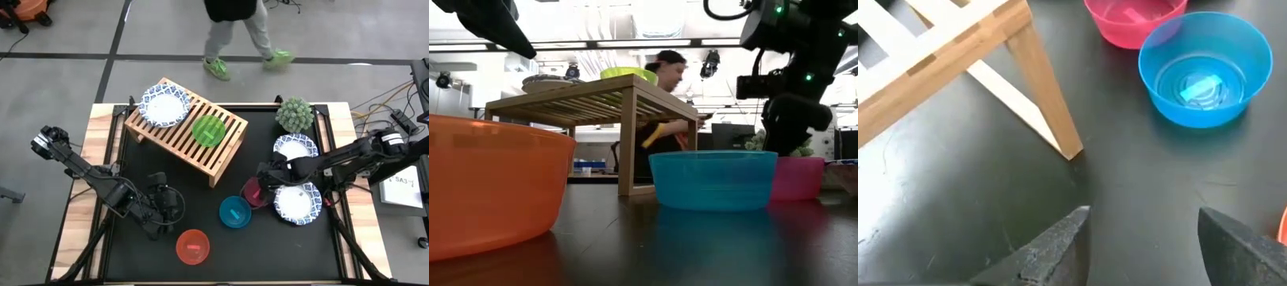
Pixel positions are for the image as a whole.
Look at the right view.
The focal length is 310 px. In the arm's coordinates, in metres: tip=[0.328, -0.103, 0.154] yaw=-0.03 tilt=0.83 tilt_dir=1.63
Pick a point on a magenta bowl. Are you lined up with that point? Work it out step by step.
Magenta bowl: at (1134, 13)
Going straight down, the gripper lands at: (1150, 279)
Error right in the image ≈ -0.004 m
Error up in the image ≈ 0.306 m
Image right, in the arm's axes = (cos(yaw), sin(yaw)) = (cos(-0.03), sin(-0.03)) = (1.000, -0.030)
Image up, in the arm's axes = (-sin(yaw), cos(yaw)) = (0.030, 1.000)
Move = error right × image right + error up × image up = -0.004 × (1.000, -0.030) + 0.306 × (0.030, 1.000) = (0.005, 0.306) m
Target = tip + move = (0.328, -0.103) + (0.005, 0.306) = (0.333, 0.203) m
Length of the move = √(0.005² + 0.306²) = 0.306 m
Lined up (within 0.02 m)? 0.306 ≥ 0.02, so no
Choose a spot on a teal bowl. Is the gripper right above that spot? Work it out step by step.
Teal bowl: at (1205, 69)
Going straight down, the gripper lands at: (1150, 279)
Error right in the image ≈ 0.068 m
Error up in the image ≈ 0.206 m
Image right, in the arm's axes = (cos(yaw), sin(yaw)) = (cos(-0.03), sin(-0.03)) = (1.000, -0.030)
Image up, in the arm's axes = (-sin(yaw), cos(yaw)) = (0.030, 1.000)
Move = error right × image right + error up × image up = 0.068 × (1.000, -0.030) + 0.206 × (0.030, 1.000) = (0.074, 0.204) m
Target = tip + move = (0.328, -0.103) + (0.074, 0.204) = (0.402, 0.101) m
Length of the move = √(0.074² + 0.204²) = 0.217 m
Lined up (within 0.02 m)? 0.217 ≥ 0.02, so no
